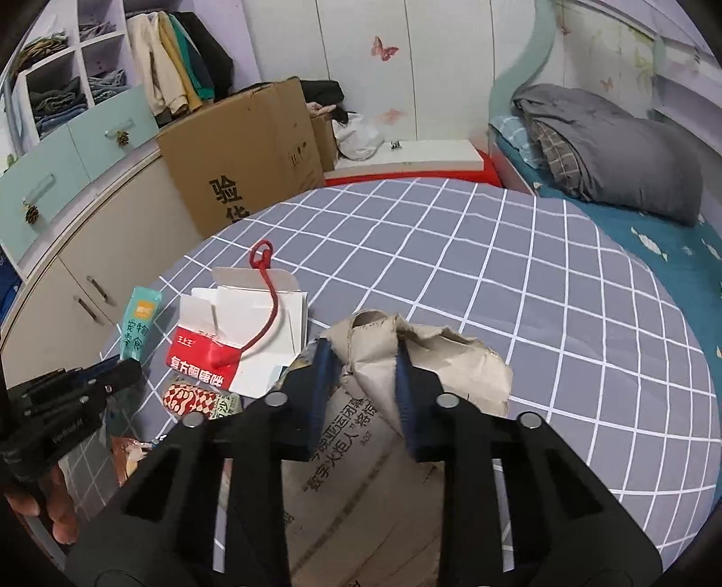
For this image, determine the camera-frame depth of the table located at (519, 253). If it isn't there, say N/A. 194 millimetres
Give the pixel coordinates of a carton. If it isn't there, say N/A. (239, 329)
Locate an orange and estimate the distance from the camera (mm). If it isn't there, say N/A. N/A
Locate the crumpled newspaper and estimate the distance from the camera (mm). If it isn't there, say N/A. (433, 361), 108 millimetres
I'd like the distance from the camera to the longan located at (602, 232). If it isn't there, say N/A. N/A
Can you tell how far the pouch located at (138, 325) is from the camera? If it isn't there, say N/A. 168 millimetres
